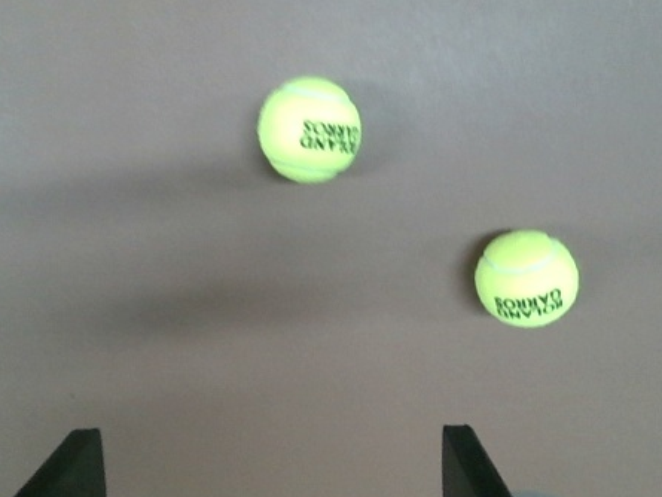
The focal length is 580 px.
The estimated depth of the surface at column 527, row 167 from the camera is 0.42 meters.
By my estimate, the surface at column 270, row 182 is 0.42 meters from the camera.
The straight-line distance between the surface at column 491, row 371 and the surface at column 270, row 182 is 0.23 meters.
By my estimate, the surface at column 417, row 246 is 0.44 meters from the camera.
A straight line from the surface at column 26, row 130 to the surface at column 408, row 232 would be 0.29 meters long.
The distance from the camera to the surface at column 540, row 148 is 0.42 meters.
The surface at column 26, row 130 sits 0.41 meters from the camera.
distance from the surface at column 417, row 246 to the surface at column 540, row 148 is roughly 0.11 meters
